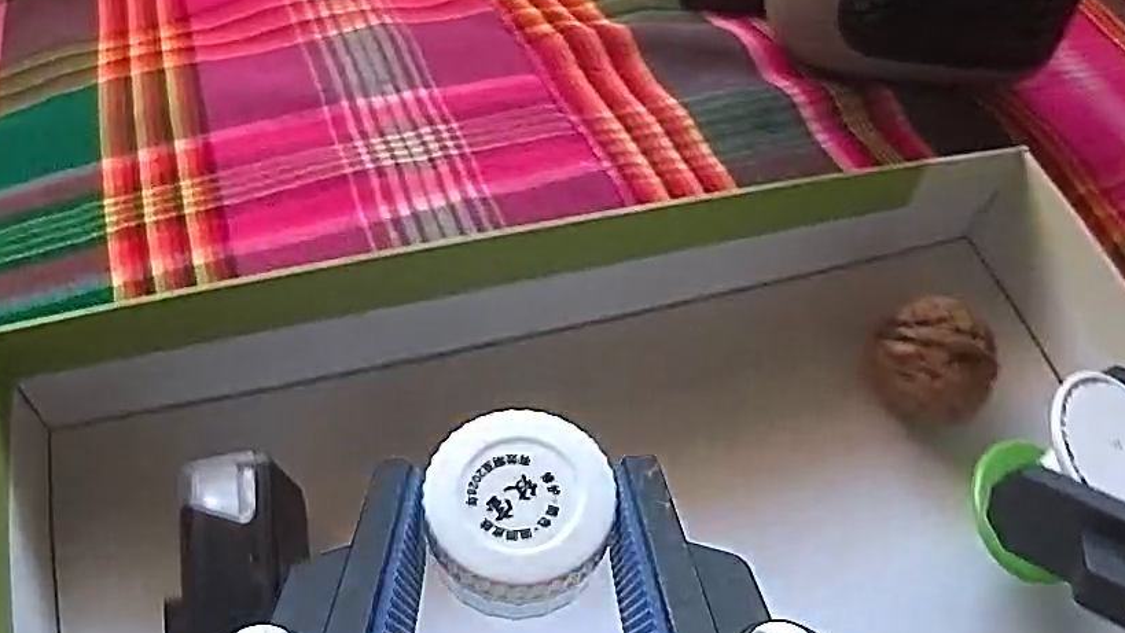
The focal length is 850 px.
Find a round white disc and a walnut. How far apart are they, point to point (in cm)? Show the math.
Round white disc: at (517, 496), depth ~ 11.1 cm
Walnut: at (929, 348), depth ~ 16.4 cm
Difference across the image ~ 8.9 cm
Depth difference = 16.4 - 11.1 = 5.3 cm
Total distance = sqrt(difference across the image**2 + depth difference**2) = sqrt(8.9**2 + 5.3**2) = 10.4 cm
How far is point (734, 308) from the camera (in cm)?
19.0
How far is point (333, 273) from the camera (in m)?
0.15
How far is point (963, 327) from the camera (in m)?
0.16
